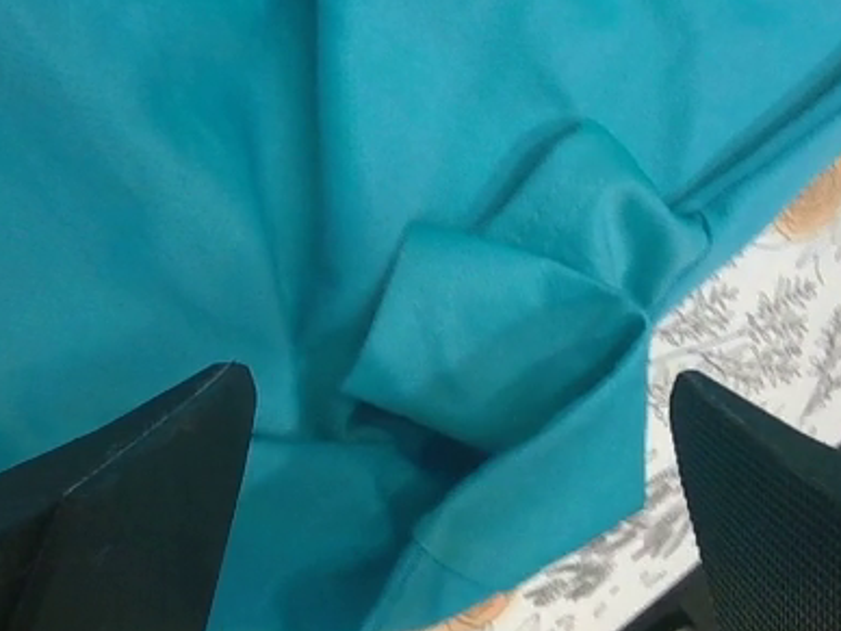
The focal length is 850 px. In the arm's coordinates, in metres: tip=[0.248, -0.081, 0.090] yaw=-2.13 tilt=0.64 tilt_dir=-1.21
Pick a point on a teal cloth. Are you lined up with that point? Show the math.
Teal cloth: pixel (371, 81)
Going straight down, the gripper lands at: (349, 271)
Gap right in the picture ~ 0.006 m
Gap up in the picture ~ 0.045 m
Picture right, in the arm's axes = (cos(yaw), sin(yaw)) = (cos(-2.13), sin(-2.13)) = (-0.531, -0.848)
Picture up, in the arm's axes = (-sin(yaw), cos(yaw)) = (0.848, -0.531)
Move = gap right * picture right + gap up * picture up = 0.006 * (-0.531, -0.848) + 0.045 * (0.848, -0.531) = (0.035, -0.029) m
Goal = tip + move = (0.248, -0.081) + (0.035, -0.029) = (0.283, -0.110) m
Distance to move = sqrt(0.035**2 + (-0.029)**2) = 0.045 m
Lined up (within 0.02 m)? 0.045 >= 0.02, so no
